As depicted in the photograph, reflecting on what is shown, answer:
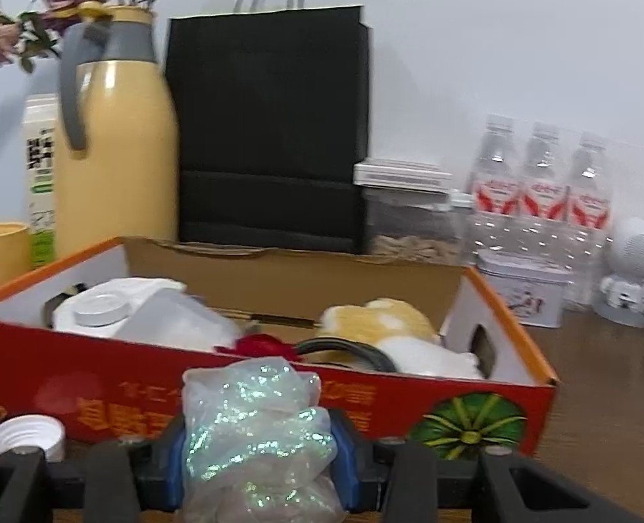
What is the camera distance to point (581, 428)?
29.5cm

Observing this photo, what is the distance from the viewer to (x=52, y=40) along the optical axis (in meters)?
0.575

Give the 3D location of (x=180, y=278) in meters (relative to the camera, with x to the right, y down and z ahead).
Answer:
(-0.132, 0.015, 0.446)

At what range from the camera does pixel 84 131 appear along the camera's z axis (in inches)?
16.20

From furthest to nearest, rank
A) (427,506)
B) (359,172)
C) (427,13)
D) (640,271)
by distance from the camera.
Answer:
(427,13) > (640,271) > (359,172) > (427,506)

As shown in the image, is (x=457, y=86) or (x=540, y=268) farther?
(x=457, y=86)

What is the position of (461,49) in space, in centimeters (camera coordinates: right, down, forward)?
(18.8, -27.9, 58.2)

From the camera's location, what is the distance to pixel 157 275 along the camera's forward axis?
447 millimetres

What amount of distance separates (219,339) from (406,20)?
509 mm

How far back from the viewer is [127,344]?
212 millimetres

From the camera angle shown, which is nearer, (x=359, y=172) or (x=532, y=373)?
(x=532, y=373)

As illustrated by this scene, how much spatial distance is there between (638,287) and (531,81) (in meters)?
0.297

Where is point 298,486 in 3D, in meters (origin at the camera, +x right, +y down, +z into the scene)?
(-0.005, 0.051, 0.104)

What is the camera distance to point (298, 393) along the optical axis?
128 mm

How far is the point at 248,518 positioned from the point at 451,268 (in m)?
0.351

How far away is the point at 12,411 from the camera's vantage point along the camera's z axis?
0.776 feet

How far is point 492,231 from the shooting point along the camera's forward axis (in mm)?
572

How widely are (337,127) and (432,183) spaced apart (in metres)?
0.123

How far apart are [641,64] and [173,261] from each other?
2.133 feet

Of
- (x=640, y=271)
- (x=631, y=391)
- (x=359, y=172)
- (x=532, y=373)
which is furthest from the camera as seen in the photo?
(x=640, y=271)

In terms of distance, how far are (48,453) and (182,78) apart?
18.94 inches

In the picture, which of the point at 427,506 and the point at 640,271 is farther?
the point at 640,271

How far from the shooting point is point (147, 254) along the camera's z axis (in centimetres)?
44.2
